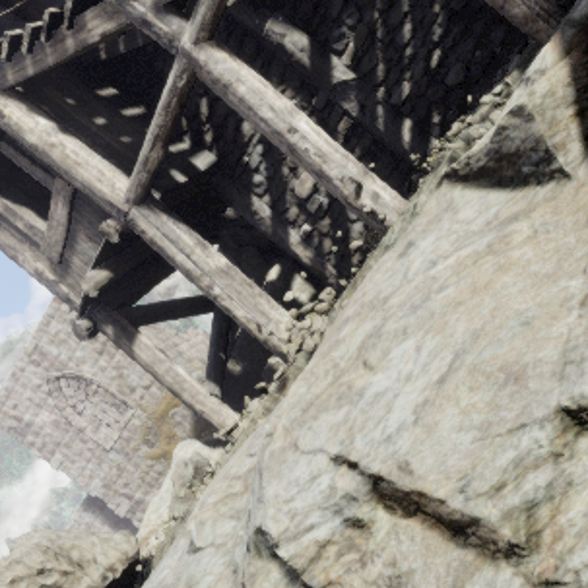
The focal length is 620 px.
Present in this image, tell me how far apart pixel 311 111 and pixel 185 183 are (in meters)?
2.11

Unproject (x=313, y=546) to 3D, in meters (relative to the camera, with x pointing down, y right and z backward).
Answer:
(1.77, 0.13, -4.12)

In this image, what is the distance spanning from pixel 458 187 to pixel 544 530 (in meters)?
3.08

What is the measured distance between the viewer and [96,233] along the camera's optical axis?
9446mm

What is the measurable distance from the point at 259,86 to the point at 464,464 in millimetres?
5226

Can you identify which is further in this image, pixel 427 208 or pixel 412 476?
pixel 427 208

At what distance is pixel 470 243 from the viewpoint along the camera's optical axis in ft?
15.5

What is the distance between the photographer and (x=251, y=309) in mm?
8510

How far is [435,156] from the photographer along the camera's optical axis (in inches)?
254

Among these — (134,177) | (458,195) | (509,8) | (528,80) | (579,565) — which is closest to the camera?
(579,565)

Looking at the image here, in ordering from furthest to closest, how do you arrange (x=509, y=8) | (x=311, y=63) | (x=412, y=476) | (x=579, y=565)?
(x=311, y=63)
(x=509, y=8)
(x=412, y=476)
(x=579, y=565)

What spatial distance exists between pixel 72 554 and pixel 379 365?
196 inches

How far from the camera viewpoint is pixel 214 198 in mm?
12357

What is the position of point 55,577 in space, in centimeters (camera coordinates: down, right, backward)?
(324, -273, -670)

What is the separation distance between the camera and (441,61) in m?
8.41

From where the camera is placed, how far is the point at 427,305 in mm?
4522

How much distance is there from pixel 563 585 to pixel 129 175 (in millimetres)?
7771

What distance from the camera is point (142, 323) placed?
10.7m

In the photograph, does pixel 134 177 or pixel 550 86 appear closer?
pixel 550 86

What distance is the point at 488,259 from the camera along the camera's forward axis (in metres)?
4.42

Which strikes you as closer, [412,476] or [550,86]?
[412,476]

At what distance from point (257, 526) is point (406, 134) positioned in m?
6.10

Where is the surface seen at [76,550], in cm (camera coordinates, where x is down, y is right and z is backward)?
(310, -264, -715)
